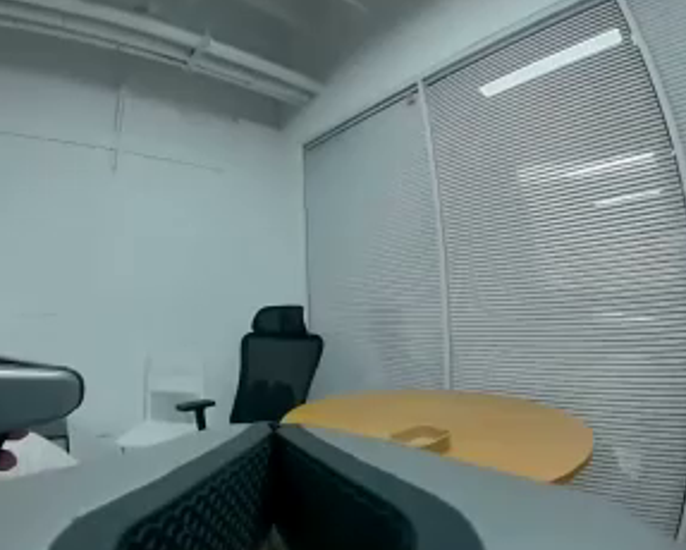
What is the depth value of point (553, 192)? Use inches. Depth: 51.9 in.
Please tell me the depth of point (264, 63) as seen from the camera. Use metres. It's about 1.867 m away.
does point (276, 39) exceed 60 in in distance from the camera Yes
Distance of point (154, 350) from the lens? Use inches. I'd estimate 72.0 in.
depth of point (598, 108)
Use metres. About 1.156 m.
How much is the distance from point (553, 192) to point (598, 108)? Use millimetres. approx 362 mm
